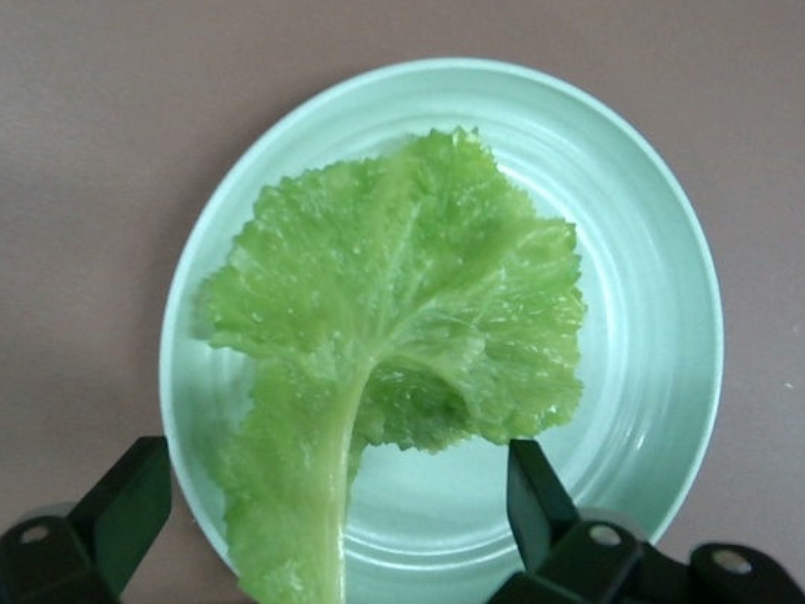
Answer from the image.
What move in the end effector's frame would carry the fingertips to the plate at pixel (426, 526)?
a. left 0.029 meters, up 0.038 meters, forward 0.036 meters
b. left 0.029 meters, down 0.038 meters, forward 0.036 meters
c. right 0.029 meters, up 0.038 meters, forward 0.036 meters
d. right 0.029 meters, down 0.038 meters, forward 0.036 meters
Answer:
d.
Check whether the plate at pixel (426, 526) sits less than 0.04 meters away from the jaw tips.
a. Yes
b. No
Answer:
b.
